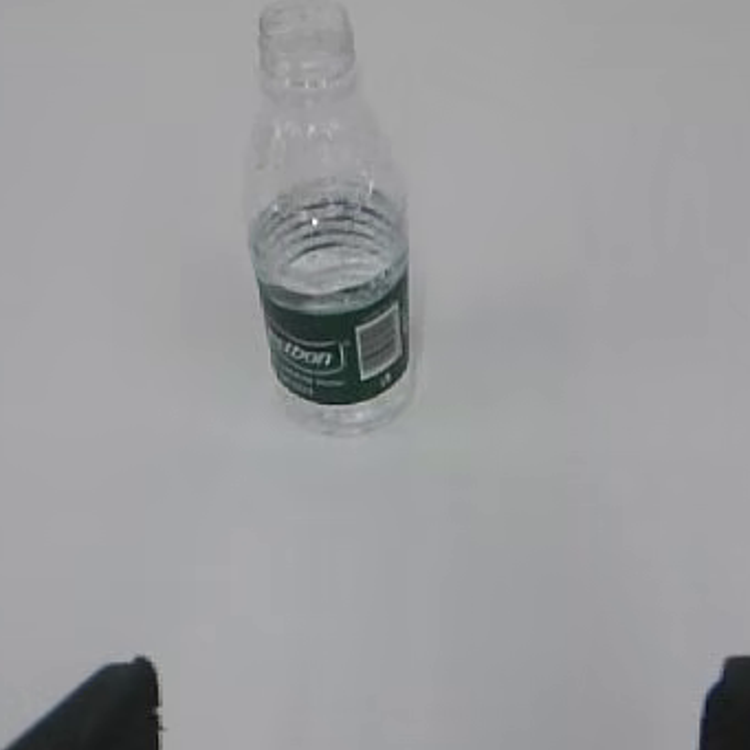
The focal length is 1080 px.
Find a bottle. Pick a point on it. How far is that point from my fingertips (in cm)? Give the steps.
Where the fingertips would meet: at (421, 697), depth: about 12.1 cm
Bottle: at (326, 196), depth: about 37.1 cm
Forward = object depth - fingertip depth = 37.1 - 12.1 = 25.0 cm
Right of the fingertips: about -3.5 cm
Down from the fingertips: about -12.0 cm
Total distance = sqrt(forward^2 + right^2 + down^2) = sqrt(25.0^2 + (-3.5)^2 + (-12.0)^2) = 28.0 cm
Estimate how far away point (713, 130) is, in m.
0.575
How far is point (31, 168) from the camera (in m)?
0.559
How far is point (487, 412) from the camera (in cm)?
46.6
